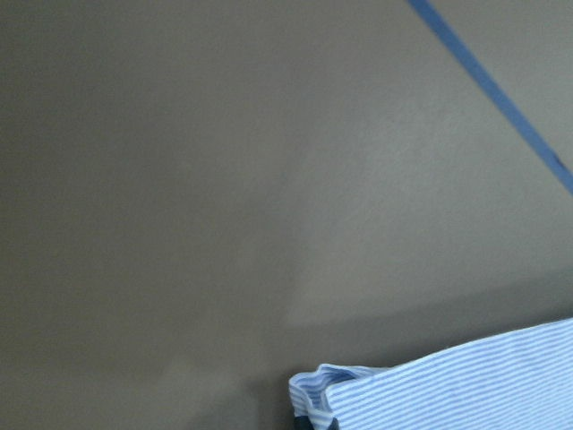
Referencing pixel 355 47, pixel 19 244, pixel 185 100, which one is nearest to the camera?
pixel 19 244

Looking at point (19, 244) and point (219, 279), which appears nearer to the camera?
point (19, 244)

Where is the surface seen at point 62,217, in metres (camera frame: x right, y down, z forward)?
(-0.081, 0.000, 0.149)

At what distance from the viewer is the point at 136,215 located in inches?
6.22

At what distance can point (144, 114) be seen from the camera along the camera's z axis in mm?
161

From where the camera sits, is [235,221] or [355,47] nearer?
[235,221]

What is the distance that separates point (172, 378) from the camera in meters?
0.161

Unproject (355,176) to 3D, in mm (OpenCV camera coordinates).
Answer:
(32, -19, 193)

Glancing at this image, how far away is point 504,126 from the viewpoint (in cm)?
22.6

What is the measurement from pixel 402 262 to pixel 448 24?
12.4 cm

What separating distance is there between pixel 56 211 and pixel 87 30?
0.068m

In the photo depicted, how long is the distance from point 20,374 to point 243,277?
85 mm

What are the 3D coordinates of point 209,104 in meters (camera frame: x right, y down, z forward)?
(-0.032, -0.046, 0.169)

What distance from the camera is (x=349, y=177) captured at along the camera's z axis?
0.192 meters

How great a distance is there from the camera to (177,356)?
0.530 feet

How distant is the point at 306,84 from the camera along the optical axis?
18.5 centimetres

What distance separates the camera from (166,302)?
161 millimetres

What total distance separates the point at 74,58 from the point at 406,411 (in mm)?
201

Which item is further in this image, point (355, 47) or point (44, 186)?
point (355, 47)

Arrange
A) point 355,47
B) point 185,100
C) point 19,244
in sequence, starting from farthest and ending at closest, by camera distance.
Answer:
point 355,47 > point 185,100 > point 19,244

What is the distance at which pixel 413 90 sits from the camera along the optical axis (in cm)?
20.6

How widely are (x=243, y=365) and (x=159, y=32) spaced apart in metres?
0.137

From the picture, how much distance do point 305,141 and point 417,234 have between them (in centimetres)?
7.3
